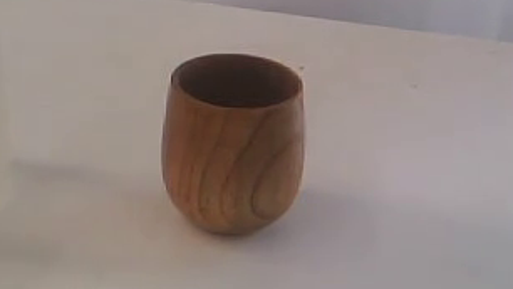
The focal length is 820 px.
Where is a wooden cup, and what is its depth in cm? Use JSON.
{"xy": [227, 183], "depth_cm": 40.8}
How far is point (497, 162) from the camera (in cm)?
53.1
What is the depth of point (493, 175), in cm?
51.4
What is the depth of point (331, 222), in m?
0.461
